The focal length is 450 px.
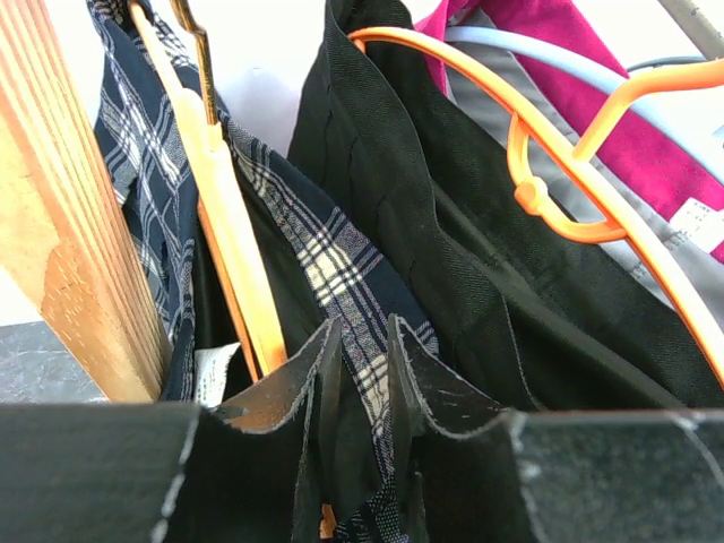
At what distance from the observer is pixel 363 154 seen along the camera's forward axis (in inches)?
9.20

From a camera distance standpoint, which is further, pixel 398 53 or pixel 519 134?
pixel 398 53

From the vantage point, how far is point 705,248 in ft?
0.736

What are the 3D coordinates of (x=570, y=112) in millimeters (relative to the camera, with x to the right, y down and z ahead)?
(118, -94, 257)

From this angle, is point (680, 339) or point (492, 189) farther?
point (492, 189)

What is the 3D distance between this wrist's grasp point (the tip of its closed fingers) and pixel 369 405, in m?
0.071

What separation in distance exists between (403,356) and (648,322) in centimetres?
14.0

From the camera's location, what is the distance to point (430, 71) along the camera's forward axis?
22.8 cm

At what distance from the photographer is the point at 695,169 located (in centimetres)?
23.6

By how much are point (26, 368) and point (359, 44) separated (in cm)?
55.3

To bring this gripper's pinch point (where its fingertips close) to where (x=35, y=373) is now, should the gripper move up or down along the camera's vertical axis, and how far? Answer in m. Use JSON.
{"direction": "down", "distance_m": 0.103}

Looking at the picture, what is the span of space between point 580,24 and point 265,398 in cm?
25.2

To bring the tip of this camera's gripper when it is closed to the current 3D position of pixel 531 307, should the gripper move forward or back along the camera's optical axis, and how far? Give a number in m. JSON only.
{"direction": "forward", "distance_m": 0.044}

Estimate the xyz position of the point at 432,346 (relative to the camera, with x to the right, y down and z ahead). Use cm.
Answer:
(2.9, 3.4, 20.2)

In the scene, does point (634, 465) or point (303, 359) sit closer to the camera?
point (634, 465)

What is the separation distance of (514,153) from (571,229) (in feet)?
0.127

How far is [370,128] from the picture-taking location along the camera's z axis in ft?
0.743

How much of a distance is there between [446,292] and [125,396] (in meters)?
0.131

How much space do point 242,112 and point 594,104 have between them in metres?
0.290

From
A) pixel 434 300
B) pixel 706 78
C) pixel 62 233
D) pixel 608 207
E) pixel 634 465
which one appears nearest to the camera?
pixel 634 465

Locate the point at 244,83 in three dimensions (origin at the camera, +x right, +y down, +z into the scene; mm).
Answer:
(-106, -163, 377)

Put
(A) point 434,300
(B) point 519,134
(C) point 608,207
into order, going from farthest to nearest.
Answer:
(A) point 434,300 > (B) point 519,134 > (C) point 608,207

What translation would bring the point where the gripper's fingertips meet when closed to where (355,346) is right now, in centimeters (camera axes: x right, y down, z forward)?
(-0.5, 1.7, 6.7)

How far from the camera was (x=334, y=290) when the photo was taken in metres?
0.227

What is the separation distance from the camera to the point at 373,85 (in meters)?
0.224

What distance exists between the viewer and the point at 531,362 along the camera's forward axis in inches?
7.71

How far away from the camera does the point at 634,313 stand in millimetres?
195
